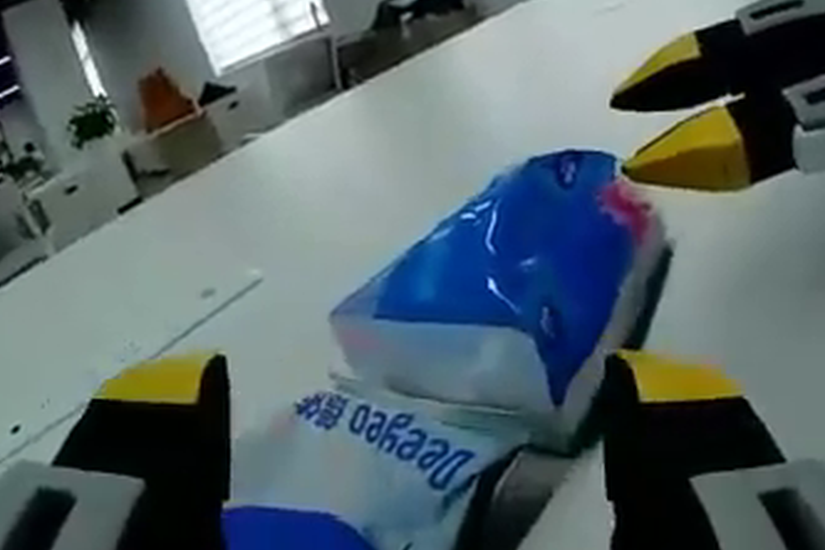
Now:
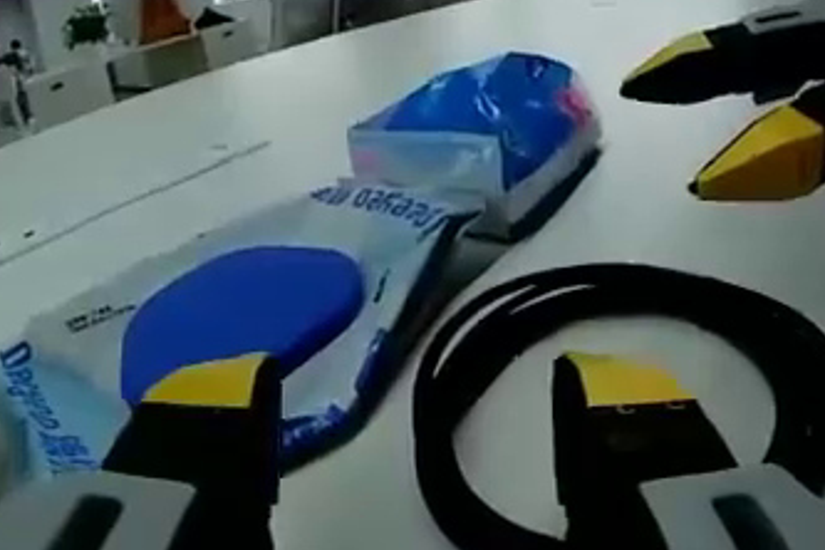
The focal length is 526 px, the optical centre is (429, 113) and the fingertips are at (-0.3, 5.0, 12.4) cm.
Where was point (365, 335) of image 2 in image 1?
out of view
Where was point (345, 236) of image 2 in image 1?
[343, 486]
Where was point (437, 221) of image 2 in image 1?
[463, 480]
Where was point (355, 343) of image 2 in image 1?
out of view
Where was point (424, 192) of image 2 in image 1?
[442, 411]
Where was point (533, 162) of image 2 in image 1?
[588, 337]
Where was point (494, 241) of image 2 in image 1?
[549, 455]
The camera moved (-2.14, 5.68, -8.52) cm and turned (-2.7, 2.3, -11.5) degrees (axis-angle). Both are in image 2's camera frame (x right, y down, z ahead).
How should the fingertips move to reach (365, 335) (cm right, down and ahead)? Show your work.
Same point in image 1: out of view, so can't triangulate
Estimated depth ≈ 17.5 cm
Right of the camera ≈ -2.3 cm
Down from the camera ≈ 7.9 cm
Offset = (right, down, depth) − fingertips = (-2.3, 7.9, 17.5) − (-0.3, 5.0, 12.4) = (-2.0, 2.9, 5.1) cm
Between the fingers? no
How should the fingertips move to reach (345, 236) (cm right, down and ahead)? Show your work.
Same point in image 1: (343, 486)
Lens distortion: too large to triangulate
Estimated depth ≈ 24.0 cm
Right of the camera ≈ -4.0 cm
Down from the camera ≈ 5.8 cm
Offset = (right, down, depth) − fingertips = (-4.0, 5.8, 24.0) − (-0.3, 5.0, 12.4) = (-3.7, 0.8, 11.6) cm
Between the fingers? no
